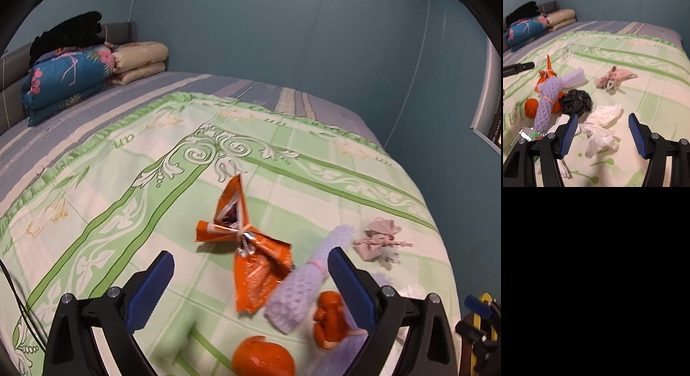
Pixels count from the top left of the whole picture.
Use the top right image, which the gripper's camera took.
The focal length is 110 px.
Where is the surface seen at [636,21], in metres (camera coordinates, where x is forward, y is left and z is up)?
(1.161, -0.554, 1.009)

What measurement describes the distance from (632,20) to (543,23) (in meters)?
1.278

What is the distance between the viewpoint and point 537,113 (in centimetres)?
19.2

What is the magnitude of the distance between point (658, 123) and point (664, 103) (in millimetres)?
55

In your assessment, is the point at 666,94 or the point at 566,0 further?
the point at 566,0

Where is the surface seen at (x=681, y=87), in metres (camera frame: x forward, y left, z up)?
(0.225, -0.238, 0.014)

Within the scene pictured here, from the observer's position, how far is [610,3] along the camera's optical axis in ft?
3.715

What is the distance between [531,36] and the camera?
107.1 centimetres

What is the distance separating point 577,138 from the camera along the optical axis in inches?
7.83

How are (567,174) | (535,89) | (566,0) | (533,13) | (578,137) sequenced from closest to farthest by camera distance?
(567,174) < (578,137) < (535,89) < (533,13) < (566,0)

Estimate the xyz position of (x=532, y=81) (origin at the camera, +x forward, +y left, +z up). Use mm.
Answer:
(381, 269, 45)

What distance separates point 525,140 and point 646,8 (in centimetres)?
161.1

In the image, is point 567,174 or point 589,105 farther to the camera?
point 589,105

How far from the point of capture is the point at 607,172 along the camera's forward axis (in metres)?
0.140

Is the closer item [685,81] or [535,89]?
[685,81]

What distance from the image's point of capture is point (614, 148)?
164 mm

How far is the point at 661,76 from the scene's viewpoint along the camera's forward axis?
0.268m

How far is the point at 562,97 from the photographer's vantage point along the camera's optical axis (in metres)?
0.219

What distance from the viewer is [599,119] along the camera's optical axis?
0.684 ft

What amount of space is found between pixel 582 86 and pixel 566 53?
292 mm

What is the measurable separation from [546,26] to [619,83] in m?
1.563

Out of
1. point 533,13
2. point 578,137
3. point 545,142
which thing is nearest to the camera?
point 545,142

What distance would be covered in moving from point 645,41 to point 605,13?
1301mm
